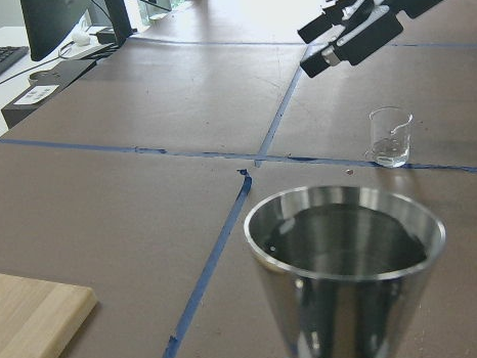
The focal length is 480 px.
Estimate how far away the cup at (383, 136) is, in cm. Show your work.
True size ≈ 4.5 cm
Edge pixels: (370, 135), (408, 138)
Apparent size = sqrt((408 - 370)^2 + (138 - 135)^2) = 38 px
Distance from the camera = focal length * true size / apparent size = 480 * 4.5 / 38 = 56.8 cm
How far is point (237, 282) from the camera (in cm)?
43.7
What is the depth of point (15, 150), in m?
0.664
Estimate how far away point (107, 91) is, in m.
0.816
